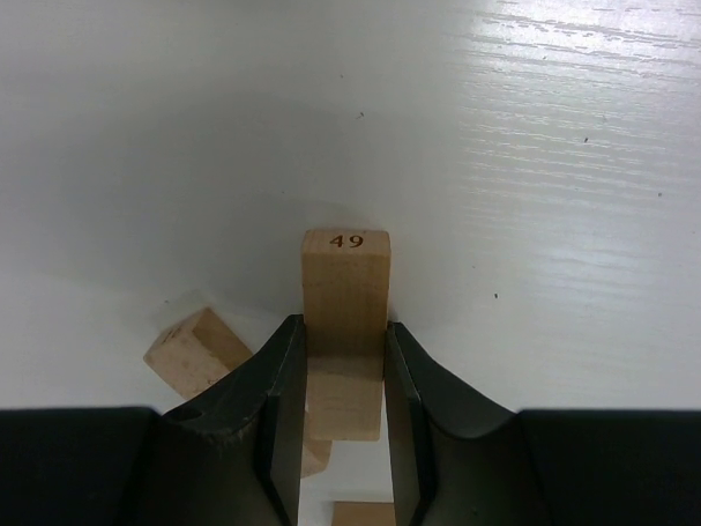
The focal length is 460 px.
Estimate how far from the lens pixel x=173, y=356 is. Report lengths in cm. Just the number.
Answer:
15.0
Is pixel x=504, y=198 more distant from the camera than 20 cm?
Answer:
No
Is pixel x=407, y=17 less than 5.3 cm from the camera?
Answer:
No
